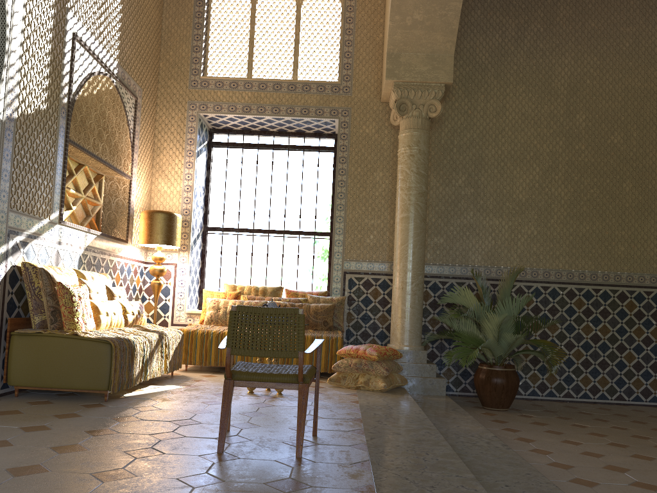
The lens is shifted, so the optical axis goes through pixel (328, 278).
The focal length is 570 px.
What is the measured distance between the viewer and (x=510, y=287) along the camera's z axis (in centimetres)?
977

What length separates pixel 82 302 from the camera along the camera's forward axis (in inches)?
273

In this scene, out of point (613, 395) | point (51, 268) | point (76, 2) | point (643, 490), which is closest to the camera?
point (643, 490)

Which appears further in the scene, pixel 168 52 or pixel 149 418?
pixel 168 52

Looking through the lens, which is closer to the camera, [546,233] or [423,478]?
[423,478]

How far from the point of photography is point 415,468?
4466 millimetres

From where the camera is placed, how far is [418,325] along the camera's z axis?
1021cm

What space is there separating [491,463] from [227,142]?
30.0 feet

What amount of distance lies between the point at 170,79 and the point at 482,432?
8.97 metres

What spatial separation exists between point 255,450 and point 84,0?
7.05 metres

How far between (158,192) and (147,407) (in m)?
6.00

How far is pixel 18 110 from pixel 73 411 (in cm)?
356

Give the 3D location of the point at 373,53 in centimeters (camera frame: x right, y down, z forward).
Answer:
(91, -449, 1137)

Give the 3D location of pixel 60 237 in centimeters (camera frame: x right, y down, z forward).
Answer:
(-368, -56, 780)

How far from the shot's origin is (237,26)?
463 inches

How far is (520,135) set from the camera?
11222mm

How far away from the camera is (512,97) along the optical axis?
11.3m

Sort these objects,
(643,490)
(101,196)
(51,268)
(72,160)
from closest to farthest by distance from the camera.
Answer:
(643,490)
(51,268)
(72,160)
(101,196)

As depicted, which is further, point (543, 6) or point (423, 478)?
point (543, 6)

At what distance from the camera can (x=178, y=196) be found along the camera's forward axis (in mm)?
11309

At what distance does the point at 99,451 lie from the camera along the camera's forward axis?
14.7ft

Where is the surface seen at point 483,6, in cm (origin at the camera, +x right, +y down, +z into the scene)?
(310, -543, 1137)

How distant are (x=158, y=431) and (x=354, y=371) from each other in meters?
4.01
